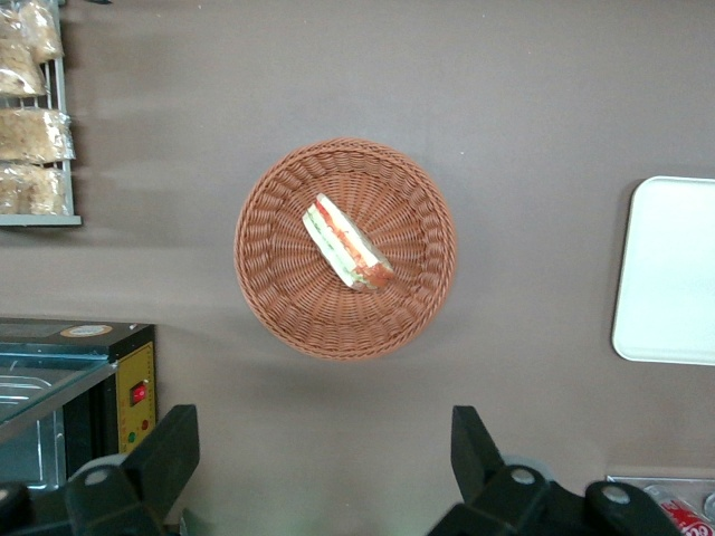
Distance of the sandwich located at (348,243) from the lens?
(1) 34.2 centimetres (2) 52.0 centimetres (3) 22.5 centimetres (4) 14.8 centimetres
(2) 52.0 centimetres
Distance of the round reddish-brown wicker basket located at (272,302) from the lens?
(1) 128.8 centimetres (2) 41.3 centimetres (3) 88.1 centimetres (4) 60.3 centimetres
(4) 60.3 centimetres
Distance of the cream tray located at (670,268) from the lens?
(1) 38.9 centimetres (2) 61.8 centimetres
(2) 61.8 centimetres
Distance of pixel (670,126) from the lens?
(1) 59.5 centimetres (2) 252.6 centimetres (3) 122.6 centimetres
(1) 59.5 centimetres
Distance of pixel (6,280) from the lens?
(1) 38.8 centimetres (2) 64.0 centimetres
(2) 64.0 centimetres
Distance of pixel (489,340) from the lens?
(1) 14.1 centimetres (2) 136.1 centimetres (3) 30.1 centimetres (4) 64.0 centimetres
(4) 64.0 centimetres
